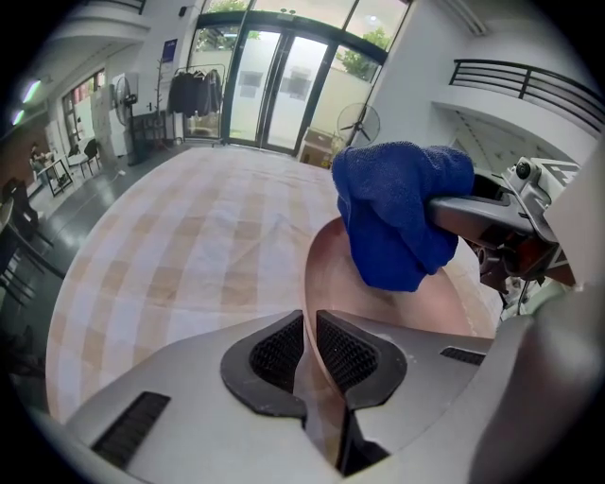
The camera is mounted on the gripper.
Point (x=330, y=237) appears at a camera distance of 156 millimetres.
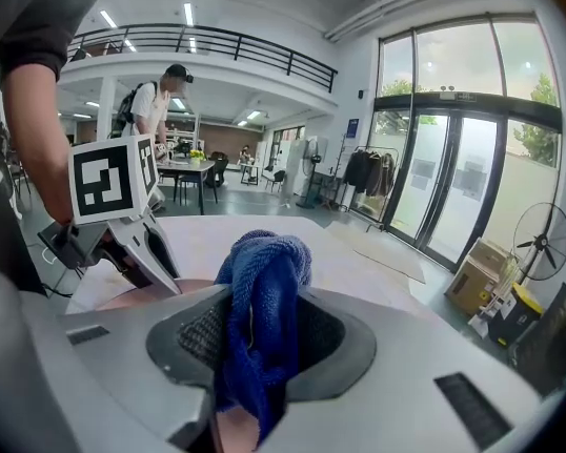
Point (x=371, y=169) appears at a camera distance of 2659 millimetres.
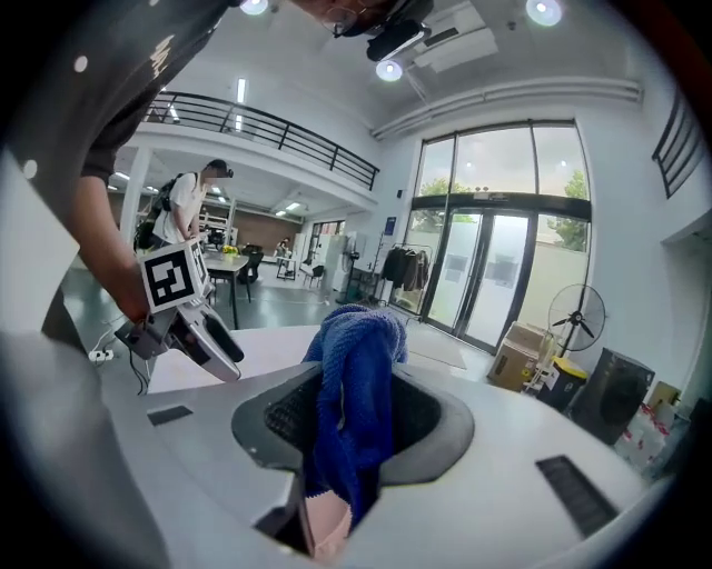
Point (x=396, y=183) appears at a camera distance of 3692 millimetres.
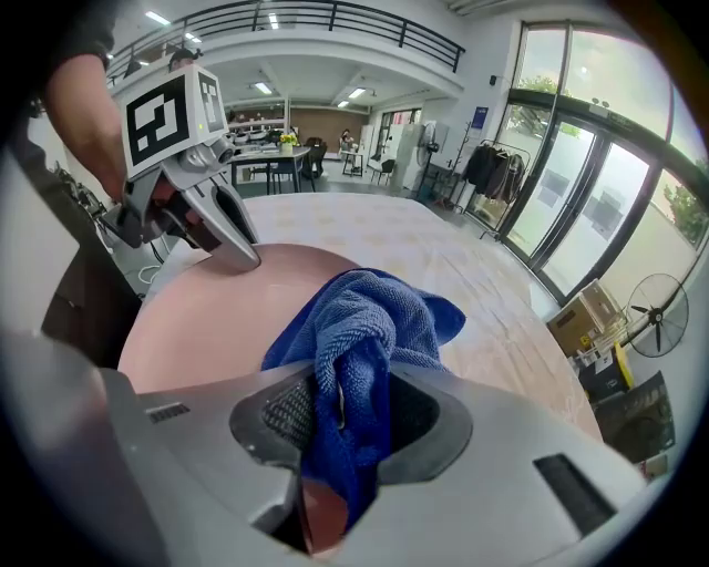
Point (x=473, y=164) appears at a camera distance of 2077 millimetres.
